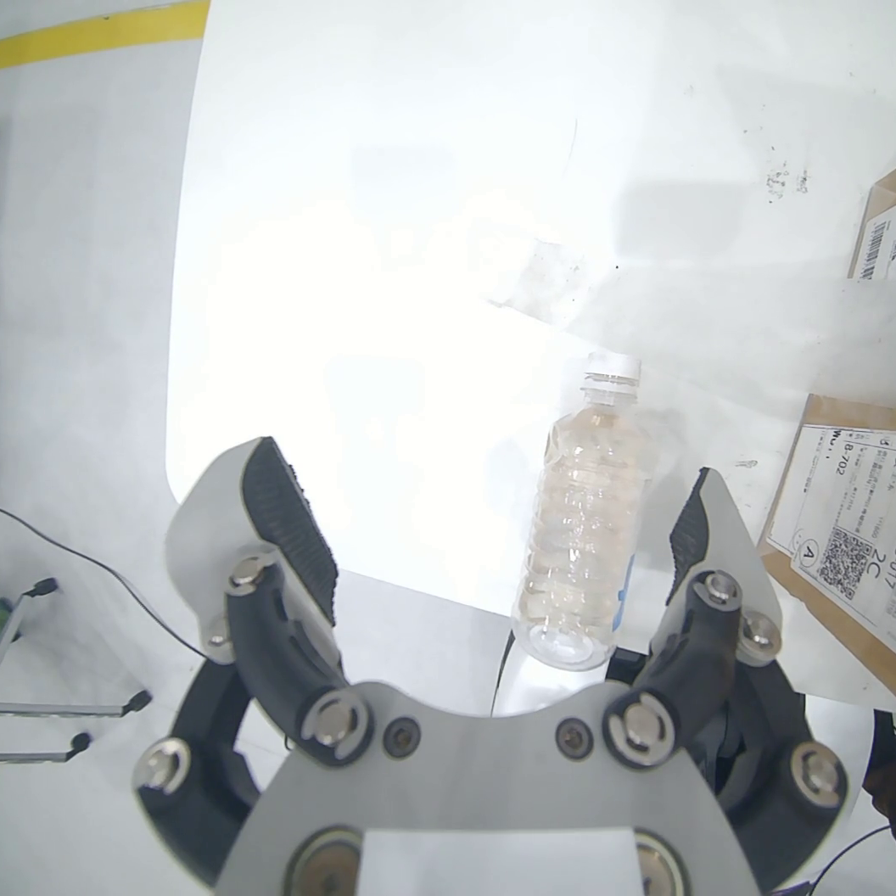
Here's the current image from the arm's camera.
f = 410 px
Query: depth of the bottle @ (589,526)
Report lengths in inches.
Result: 8.7 in
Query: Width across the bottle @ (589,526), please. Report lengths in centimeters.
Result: 6.1 cm
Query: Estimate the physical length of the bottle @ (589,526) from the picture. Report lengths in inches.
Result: 7.1 in
